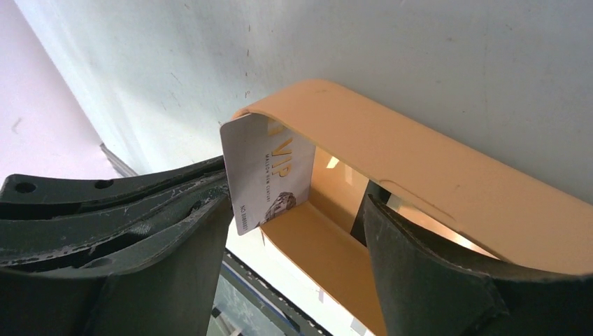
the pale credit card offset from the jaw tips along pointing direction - 2.1 cm
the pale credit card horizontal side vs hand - left
